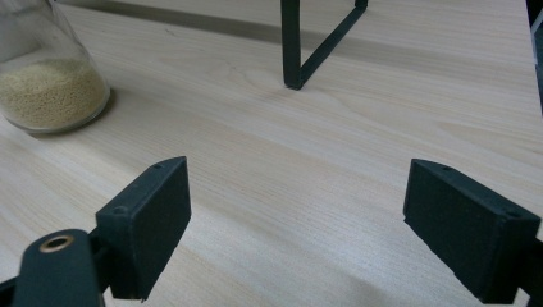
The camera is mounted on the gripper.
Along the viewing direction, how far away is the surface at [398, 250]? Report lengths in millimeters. The camera is 131 mm from the surface at [398, 250].
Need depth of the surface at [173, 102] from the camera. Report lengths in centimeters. Approximately 22.9 cm.
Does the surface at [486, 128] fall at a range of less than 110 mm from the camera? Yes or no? no
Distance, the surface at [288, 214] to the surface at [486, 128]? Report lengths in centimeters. Roughly 15.0 cm.
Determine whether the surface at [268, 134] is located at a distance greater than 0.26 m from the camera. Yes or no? no
